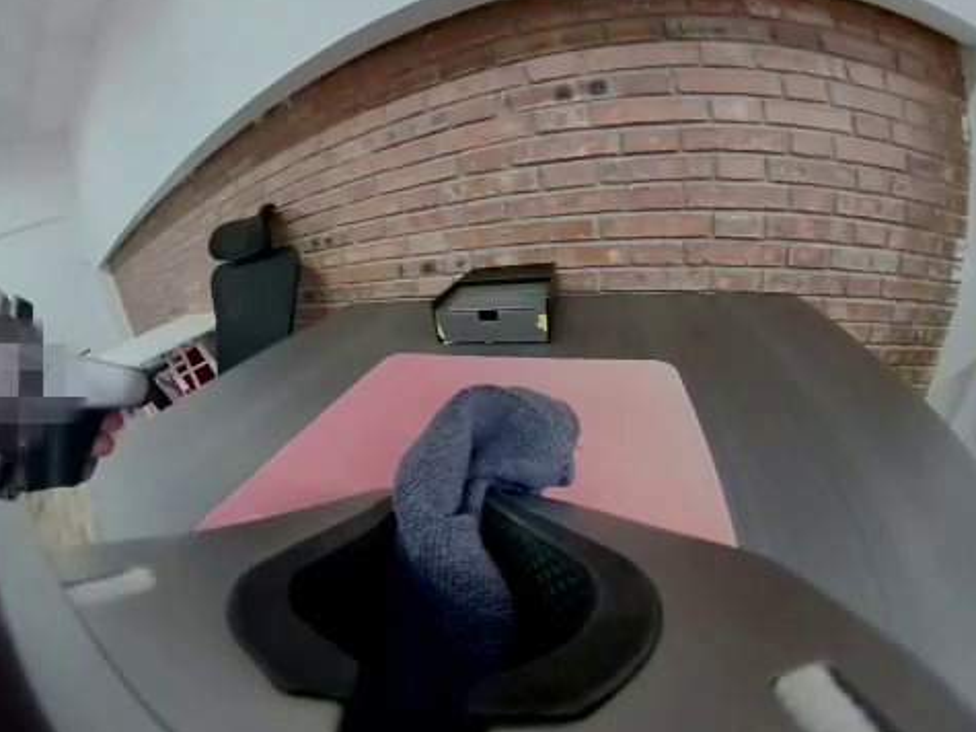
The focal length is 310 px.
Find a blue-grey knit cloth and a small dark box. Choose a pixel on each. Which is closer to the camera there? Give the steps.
Blue-grey knit cloth: at (496, 436), depth ≈ 10.3 cm
Small dark box: at (490, 305), depth ≈ 52.5 cm
Depths: 10.3 < 52.5
Closer: blue-grey knit cloth
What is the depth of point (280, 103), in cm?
79.6
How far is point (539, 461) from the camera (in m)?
0.099
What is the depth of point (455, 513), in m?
0.085
